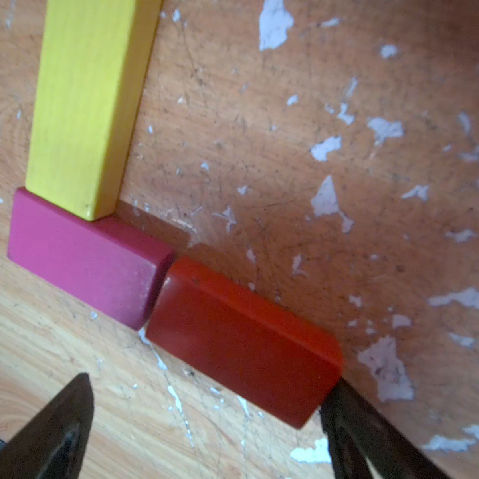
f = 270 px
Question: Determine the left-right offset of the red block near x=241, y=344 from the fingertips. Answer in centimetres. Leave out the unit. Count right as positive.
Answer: 1.1

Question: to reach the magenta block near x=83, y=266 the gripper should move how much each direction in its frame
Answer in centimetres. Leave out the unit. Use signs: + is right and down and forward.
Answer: (-4.4, -3.5, 1.8)

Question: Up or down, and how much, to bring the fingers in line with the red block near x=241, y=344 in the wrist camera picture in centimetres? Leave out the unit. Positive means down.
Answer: -2.0

